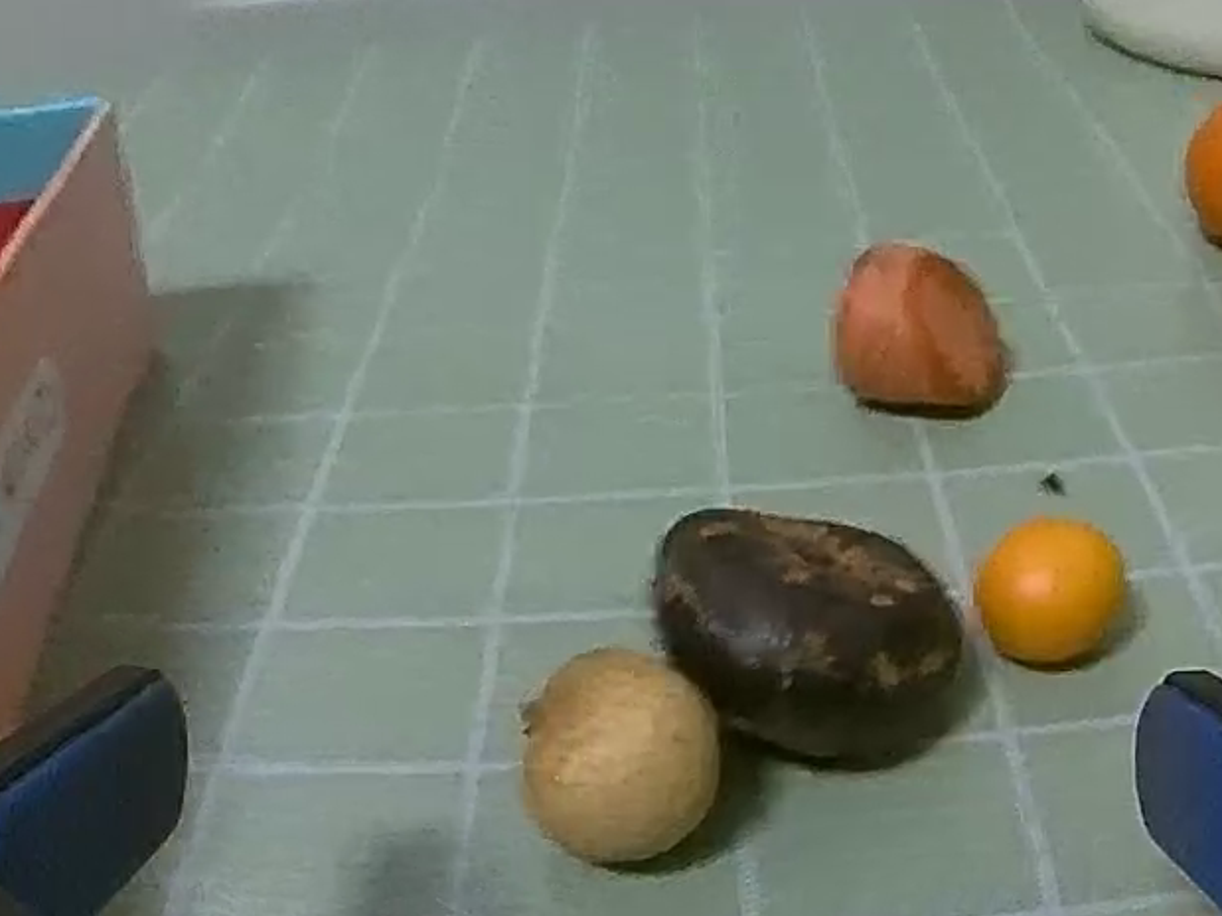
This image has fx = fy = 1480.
To centre the dark brown fruit seen at 814,634 in a zoomed-in view, which direction should the image itself be dragged, right or left?
A: left B: right
A: left
Placing a thin print of this photo face up on a lightbox and looking down, which side would the dark brown fruit seen at 814,634 appear on: right or left?
A: right B: left
A: right
